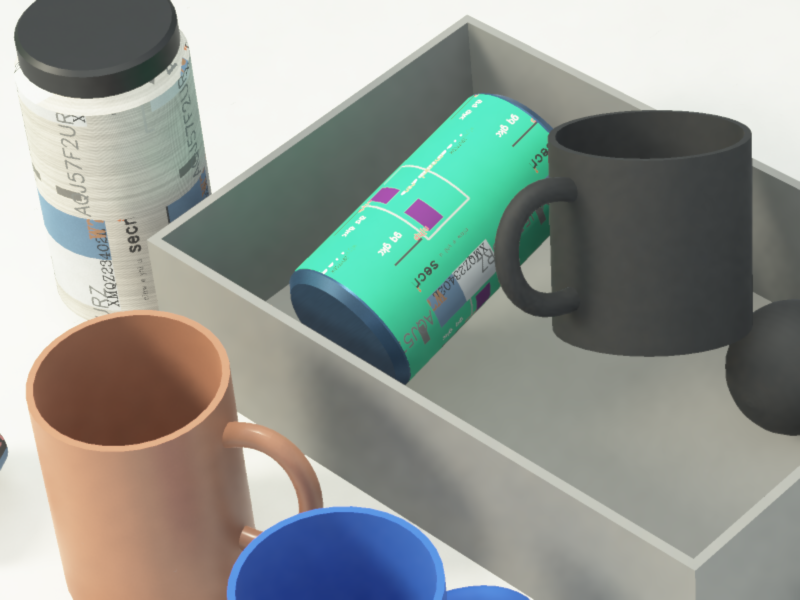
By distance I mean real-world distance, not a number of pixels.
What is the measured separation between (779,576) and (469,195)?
0.208m

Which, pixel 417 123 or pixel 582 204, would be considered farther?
pixel 417 123

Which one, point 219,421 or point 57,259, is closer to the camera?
point 219,421

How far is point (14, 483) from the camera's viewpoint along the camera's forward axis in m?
1.330

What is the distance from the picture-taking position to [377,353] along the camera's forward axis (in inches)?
50.68

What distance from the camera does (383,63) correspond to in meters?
1.527

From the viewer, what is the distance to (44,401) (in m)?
1.240

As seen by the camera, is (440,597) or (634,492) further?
(634,492)

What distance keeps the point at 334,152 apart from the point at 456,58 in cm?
8.0

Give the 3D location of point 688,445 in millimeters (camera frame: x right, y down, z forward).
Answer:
(121, 61, 1311)

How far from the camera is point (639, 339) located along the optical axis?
1.249 meters

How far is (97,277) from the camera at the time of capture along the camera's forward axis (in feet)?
4.499

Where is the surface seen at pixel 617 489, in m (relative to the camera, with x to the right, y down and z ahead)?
(0.090, 0.078, 1.295)

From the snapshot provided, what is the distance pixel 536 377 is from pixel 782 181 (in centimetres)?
13.5

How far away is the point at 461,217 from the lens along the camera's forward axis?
4.241 ft

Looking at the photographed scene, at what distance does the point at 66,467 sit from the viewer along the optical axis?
1.207 meters

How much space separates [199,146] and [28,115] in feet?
0.254
